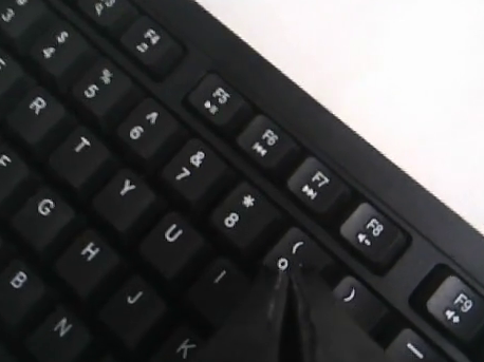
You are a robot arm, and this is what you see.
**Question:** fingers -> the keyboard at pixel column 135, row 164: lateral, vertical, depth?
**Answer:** Travel 4.3 cm left, 2.7 cm up and 4.2 cm forward.

